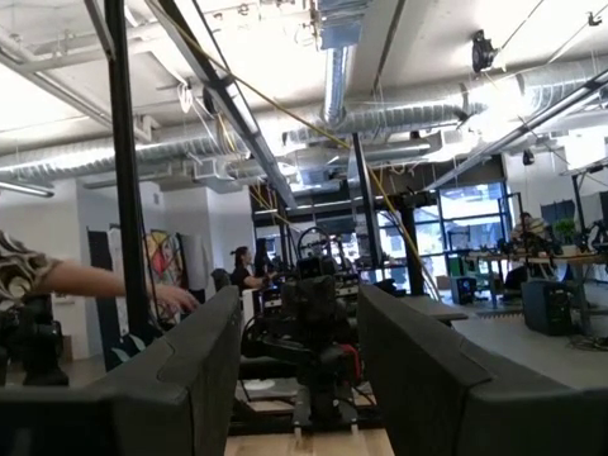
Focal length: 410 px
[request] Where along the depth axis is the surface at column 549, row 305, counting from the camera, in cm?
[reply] 452.0
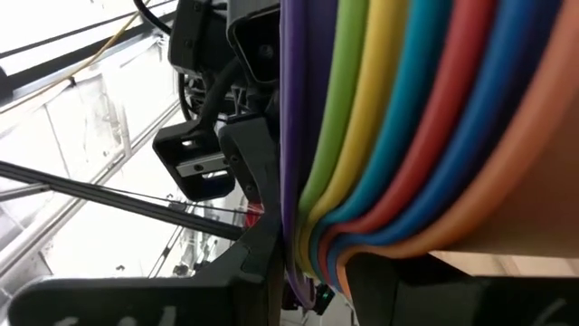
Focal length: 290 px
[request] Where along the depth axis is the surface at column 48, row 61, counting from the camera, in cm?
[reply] 139.7
